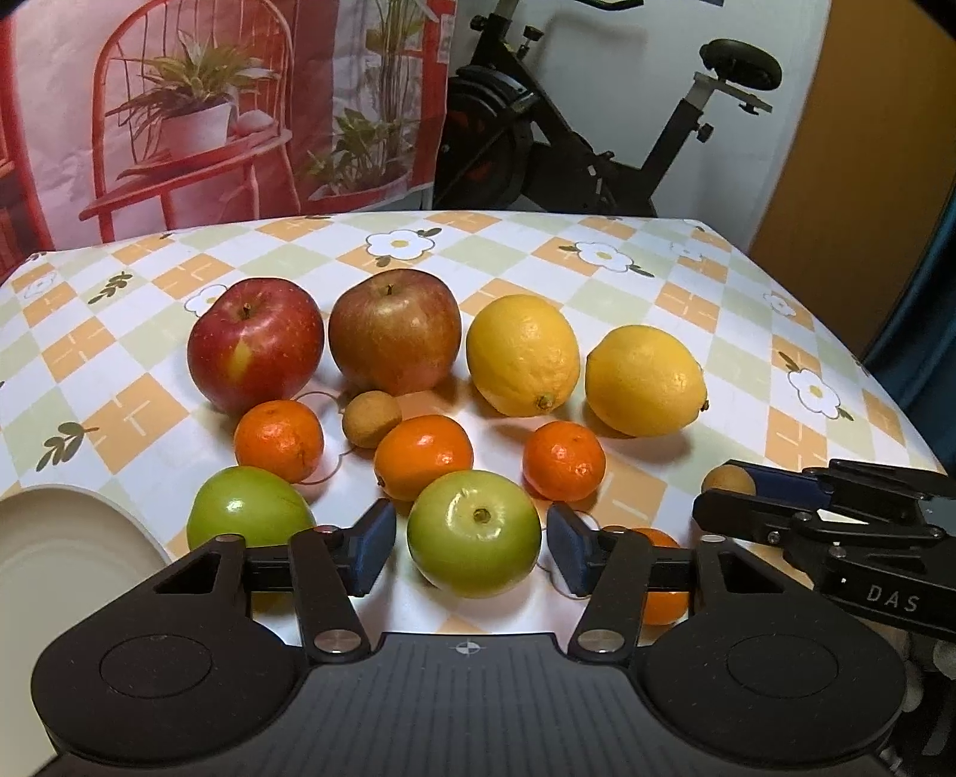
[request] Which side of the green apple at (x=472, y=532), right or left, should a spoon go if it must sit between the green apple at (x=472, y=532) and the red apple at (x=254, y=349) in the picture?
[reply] left
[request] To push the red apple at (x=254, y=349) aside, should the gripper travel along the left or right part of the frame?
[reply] left
